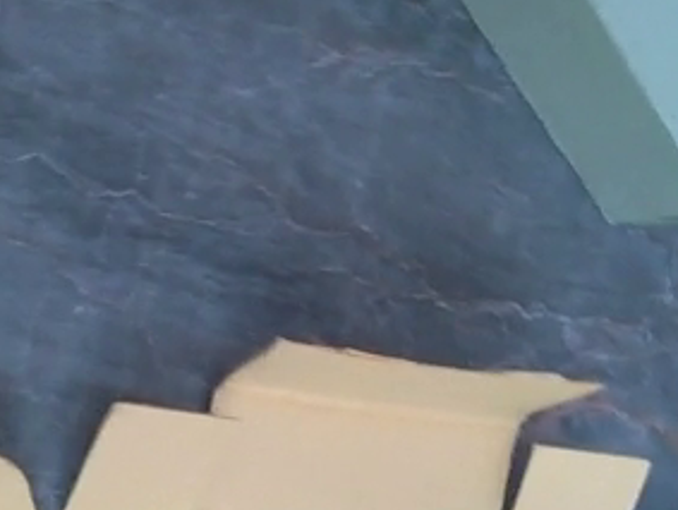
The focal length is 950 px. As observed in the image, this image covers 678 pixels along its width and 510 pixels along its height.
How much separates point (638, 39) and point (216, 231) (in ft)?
0.441

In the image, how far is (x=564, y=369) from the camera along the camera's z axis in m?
0.337

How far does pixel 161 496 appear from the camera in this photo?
0.249 metres

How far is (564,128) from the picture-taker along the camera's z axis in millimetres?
327

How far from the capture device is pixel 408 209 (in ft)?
0.996

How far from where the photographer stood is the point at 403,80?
303mm

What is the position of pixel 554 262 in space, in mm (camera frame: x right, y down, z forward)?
(71, 3, 335)

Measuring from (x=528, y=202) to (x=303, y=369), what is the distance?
10.9cm

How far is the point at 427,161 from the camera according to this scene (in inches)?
12.12

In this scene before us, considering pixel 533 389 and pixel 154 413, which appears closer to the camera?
pixel 154 413

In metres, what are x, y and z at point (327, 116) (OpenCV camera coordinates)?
(-0.004, -0.041, 0.289)

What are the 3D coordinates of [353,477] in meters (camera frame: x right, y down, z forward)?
(0.004, 0.066, 0.279)

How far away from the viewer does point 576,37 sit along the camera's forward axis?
29.9 centimetres

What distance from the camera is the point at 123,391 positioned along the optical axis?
0.827ft

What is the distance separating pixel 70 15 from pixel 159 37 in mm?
25

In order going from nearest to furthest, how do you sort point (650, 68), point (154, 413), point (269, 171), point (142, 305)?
point (154, 413) < point (142, 305) < point (269, 171) < point (650, 68)

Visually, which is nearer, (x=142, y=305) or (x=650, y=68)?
(x=142, y=305)

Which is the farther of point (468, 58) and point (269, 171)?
point (468, 58)

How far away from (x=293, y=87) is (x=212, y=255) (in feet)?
0.183

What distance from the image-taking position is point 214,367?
0.875 ft

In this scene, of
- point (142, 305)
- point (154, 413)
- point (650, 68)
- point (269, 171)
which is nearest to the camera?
point (154, 413)

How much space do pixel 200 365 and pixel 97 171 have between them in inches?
2.42

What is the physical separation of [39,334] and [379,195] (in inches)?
4.48
